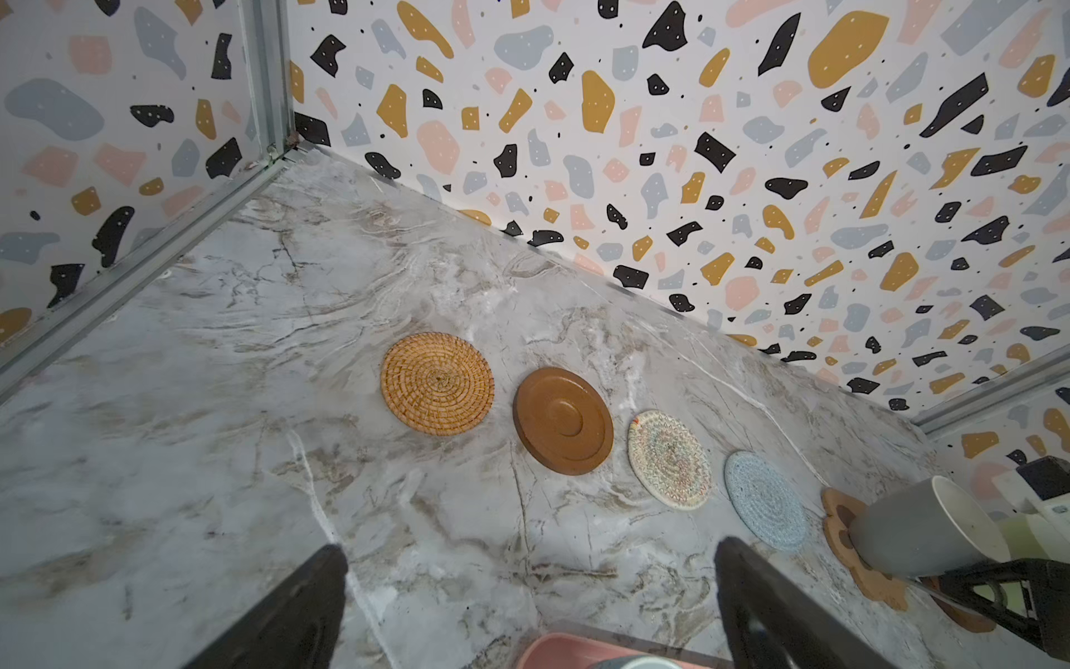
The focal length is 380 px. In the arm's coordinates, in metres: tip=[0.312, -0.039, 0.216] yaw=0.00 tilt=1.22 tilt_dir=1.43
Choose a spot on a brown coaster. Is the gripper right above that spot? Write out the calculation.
Brown coaster: at (562, 419)
Where the gripper would land: (400, 657)
Offset right in the picture ≈ 0.121 m
Offset up in the picture ≈ 0.184 m
Picture right, in the arm's axes = (cos(yaw), sin(yaw)) = (cos(0.00), sin(0.00)) = (1.000, 0.000)
Picture up, in the arm's axes = (-sin(yaw), cos(yaw)) = (0.000, 1.000)
Move = offset right · picture right + offset up · picture up = 0.121 · (1.000, 0.000) + 0.184 · (0.000, 1.000) = (0.121, 0.184) m
New position = tip + move = (0.312, -0.039) + (0.121, 0.184) = (0.433, 0.145) m
Distance to move = √(0.121² + 0.184²) = 0.220 m
Lined up (within 0.02 m)? 0.220 ≥ 0.02, so no
